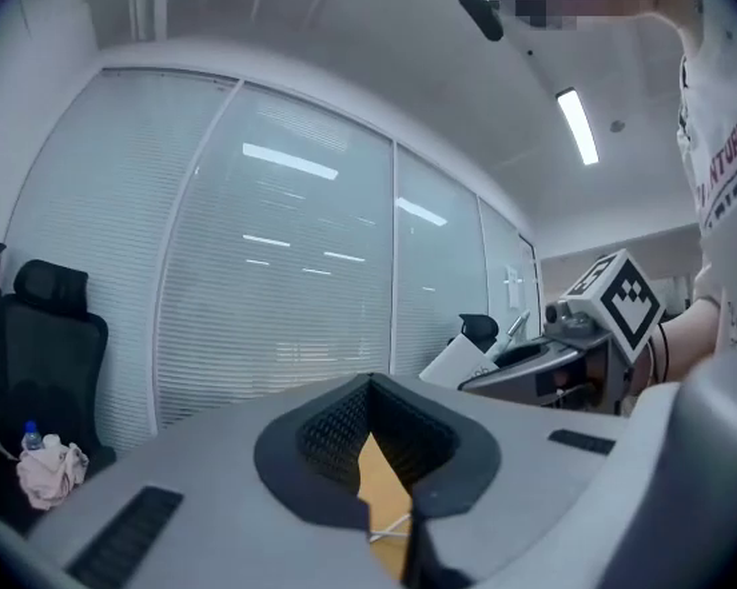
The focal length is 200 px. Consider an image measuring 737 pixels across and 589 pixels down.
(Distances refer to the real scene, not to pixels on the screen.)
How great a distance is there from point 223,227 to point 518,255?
2976 mm

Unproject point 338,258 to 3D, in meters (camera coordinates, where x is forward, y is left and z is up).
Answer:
(0.932, 0.143, 0.170)

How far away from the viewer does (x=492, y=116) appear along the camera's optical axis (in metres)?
1.607

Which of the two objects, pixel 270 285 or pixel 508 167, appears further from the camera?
pixel 508 167

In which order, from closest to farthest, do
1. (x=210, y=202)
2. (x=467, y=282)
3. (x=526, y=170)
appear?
(x=210, y=202) < (x=467, y=282) < (x=526, y=170)

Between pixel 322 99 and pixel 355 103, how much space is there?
0.279m

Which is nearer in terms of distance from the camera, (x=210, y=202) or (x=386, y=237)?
(x=210, y=202)

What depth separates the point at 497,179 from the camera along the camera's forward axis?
2.171 metres

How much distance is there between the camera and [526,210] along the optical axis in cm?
272.3

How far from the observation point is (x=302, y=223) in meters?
0.852

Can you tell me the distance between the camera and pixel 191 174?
1.963ft

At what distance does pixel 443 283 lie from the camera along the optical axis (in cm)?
130.0

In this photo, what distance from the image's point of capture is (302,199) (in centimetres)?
85.5

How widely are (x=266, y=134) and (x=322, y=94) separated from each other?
566 mm

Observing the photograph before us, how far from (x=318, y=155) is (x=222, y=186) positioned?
1.684 ft

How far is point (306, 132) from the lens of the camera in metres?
0.875

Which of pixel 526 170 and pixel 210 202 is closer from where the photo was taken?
pixel 210 202

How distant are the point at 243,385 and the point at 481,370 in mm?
842

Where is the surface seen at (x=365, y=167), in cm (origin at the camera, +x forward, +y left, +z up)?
(105.3, 2.0, 74.9)

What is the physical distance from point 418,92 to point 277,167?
72.73 inches

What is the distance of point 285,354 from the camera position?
0.783 meters

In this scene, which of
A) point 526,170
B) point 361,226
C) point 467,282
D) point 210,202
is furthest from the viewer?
point 526,170

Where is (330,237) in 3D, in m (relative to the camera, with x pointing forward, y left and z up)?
(0.918, 0.181, 0.272)
